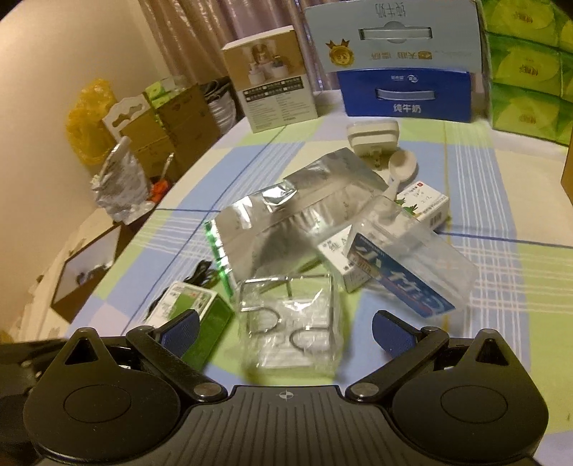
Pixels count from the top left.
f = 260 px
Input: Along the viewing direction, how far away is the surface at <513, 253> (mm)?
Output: 170
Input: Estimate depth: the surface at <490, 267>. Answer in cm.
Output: 17.3
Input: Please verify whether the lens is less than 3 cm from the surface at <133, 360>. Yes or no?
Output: no
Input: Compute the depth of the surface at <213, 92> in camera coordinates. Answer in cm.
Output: 117.9
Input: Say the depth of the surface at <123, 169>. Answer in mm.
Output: 889
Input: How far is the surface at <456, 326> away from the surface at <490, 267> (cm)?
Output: 6.5
